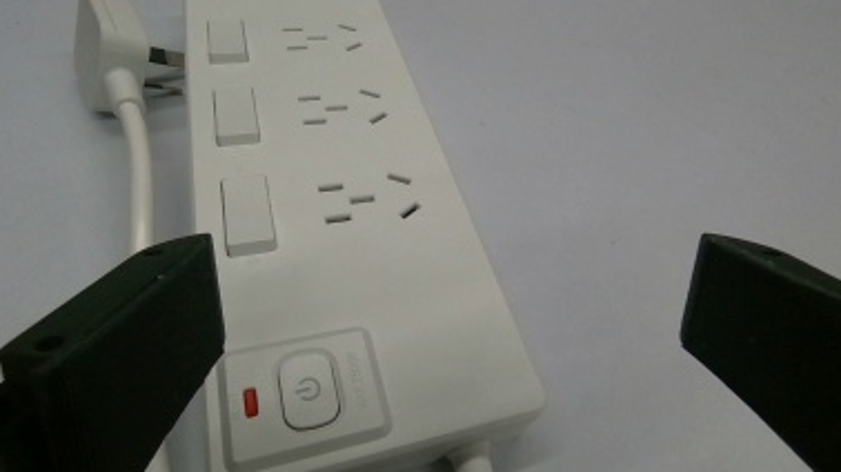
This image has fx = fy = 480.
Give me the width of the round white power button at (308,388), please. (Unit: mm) approx. 13 mm
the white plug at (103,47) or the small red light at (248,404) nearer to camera the small red light
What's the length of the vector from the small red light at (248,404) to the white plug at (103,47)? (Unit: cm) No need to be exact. approx. 14 cm
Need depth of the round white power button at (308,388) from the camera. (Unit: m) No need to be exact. approx. 0.12 m
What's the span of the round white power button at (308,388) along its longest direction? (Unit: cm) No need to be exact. approx. 2 cm
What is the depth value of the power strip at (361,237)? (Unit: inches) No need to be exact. approx. 6 in
